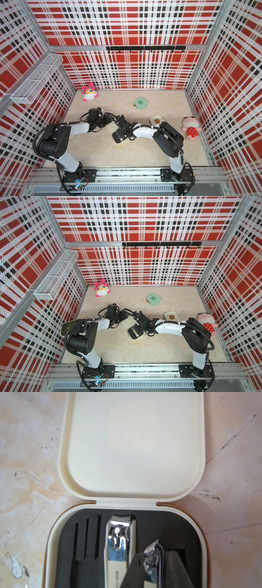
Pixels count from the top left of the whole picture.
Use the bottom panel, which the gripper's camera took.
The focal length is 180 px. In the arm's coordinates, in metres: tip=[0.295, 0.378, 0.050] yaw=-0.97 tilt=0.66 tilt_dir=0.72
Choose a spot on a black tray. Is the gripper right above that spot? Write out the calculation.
Black tray: pixel (172, 526)
Going straight down, the gripper lands at: (153, 567)
Gap right in the picture ≈ 0.012 m
Gap up in the picture ≈ 0.019 m
Picture right, in the arm's axes = (cos(yaw), sin(yaw)) = (cos(-0.97), sin(-0.97)) = (0.565, -0.825)
Picture up, in the arm's axes = (-sin(yaw), cos(yaw)) = (0.825, 0.565)
Move = gap right · picture right + gap up · picture up = 0.012 · (0.565, -0.825) + 0.019 · (0.825, 0.565) = (0.022, 0.001) m
Target = tip + move = (0.295, 0.378) + (0.022, 0.001) = (0.317, 0.379) m
Length of the move = √(0.022² + 0.001²) = 0.022 m
Lined up (within 0.02 m)? 0.022 ≥ 0.02, so no
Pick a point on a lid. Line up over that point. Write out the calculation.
Lid: pixel (134, 429)
Going straight down, the gripper lands at: (153, 567)
Gap right in the picture ≈ -0.017 m
Gap up in the picture ≈ 0.087 m
Picture right, in the arm's axes = (cos(yaw), sin(yaw)) = (cos(-0.97), sin(-0.97)) = (0.565, -0.825)
Picture up, in the arm's axes = (-sin(yaw), cos(yaw)) = (0.825, 0.565)
Move = gap right · picture right + gap up · picture up = -0.017 · (0.565, -0.825) + 0.087 · (0.825, 0.565) = (0.062, 0.063) m
Target = tip + move = (0.295, 0.378) + (0.062, 0.063) = (0.357, 0.441) m
Length of the move = √(0.062² + 0.063²) = 0.088 m
Lined up to begin with (within 0.02 m)? 0.088 ≥ 0.02, so no
